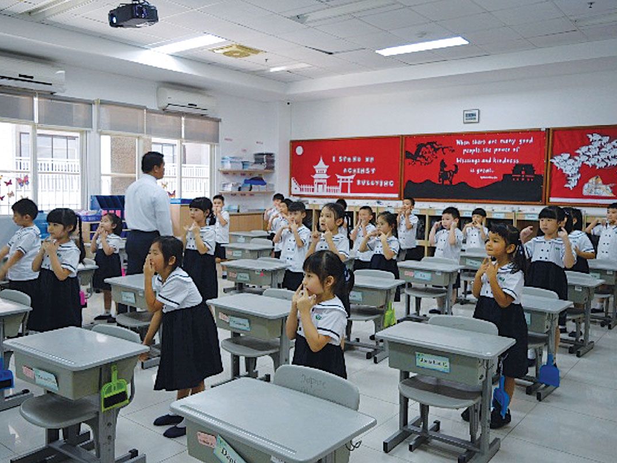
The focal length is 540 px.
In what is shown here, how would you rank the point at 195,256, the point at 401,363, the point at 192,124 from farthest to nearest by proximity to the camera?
the point at 192,124 → the point at 195,256 → the point at 401,363

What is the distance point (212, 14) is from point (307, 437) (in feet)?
17.1

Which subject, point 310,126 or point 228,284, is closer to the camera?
point 228,284

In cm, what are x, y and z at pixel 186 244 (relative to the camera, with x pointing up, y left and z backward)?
(-13, 120, -523)

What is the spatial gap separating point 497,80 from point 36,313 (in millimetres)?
7002

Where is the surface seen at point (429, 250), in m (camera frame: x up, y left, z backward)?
(-0.31, -1.95, -8.70)

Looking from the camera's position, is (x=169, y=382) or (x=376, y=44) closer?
(x=169, y=382)

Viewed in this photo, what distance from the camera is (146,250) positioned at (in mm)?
4161

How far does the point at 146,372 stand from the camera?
3969mm

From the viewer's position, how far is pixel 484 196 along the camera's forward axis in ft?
27.6

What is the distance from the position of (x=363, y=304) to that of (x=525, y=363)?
4.75ft

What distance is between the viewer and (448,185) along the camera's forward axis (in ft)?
28.5

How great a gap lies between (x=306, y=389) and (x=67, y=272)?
2318 millimetres

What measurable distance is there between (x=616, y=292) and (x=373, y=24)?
152 inches

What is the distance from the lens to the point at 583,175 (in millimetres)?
7590

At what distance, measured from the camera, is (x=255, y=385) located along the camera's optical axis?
6.58 ft

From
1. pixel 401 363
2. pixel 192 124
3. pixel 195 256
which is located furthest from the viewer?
pixel 192 124

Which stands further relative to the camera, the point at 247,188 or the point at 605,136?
the point at 247,188

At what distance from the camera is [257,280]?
5191 millimetres

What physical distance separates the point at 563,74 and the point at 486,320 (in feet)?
19.0

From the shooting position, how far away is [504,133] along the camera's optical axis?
818 cm

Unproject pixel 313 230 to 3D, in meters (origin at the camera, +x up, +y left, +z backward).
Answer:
(0.03, -0.08, -9.78)

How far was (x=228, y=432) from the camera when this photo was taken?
63.8 inches
